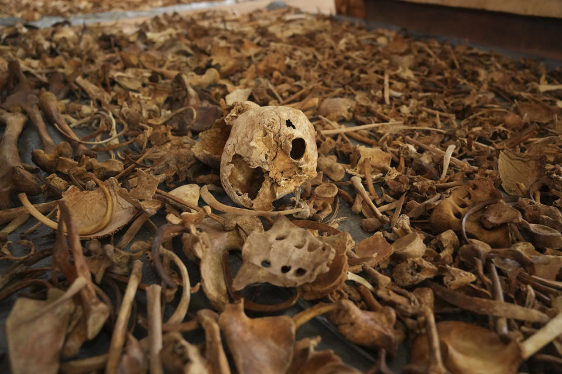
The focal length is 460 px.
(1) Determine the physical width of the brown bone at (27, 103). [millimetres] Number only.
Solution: 58
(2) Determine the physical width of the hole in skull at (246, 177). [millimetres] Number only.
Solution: 44
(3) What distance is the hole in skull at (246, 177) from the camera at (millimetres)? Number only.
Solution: 603
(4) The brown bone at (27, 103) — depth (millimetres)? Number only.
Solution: 805
